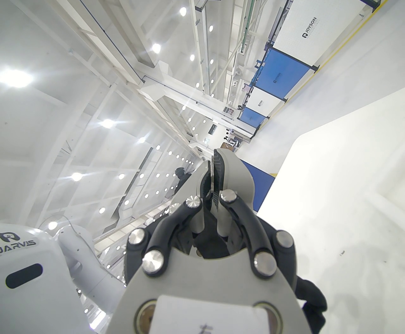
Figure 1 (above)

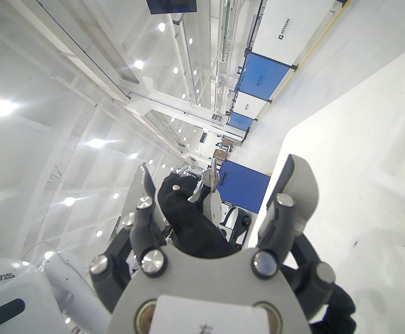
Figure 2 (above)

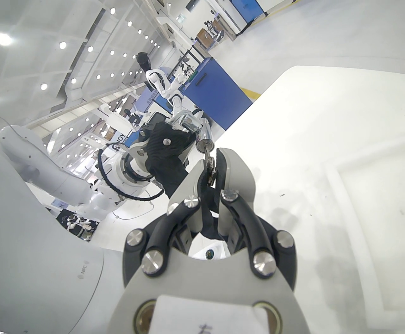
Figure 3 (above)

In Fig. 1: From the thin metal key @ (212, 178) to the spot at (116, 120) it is 3.9 metres.
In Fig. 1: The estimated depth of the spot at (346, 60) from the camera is 1.8 metres.
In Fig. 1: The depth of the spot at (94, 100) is 2.8 metres.
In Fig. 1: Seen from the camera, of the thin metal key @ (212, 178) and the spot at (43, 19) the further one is the spot at (43, 19).
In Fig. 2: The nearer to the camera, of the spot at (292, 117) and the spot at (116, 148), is the spot at (292, 117).
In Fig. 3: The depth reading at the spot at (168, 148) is 0.2 metres.
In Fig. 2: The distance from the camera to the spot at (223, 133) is 4.3 metres.
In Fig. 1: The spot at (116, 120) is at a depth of 3.5 metres.
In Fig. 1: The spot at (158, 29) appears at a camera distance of 3.1 metres.
